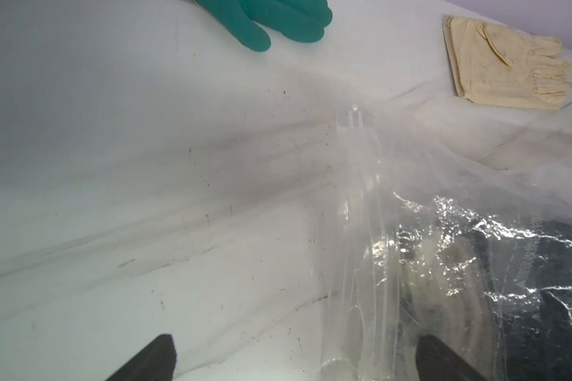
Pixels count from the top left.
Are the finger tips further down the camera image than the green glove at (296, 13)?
yes
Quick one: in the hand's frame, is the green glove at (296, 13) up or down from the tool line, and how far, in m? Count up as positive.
0.153
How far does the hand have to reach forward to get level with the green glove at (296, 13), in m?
0.312
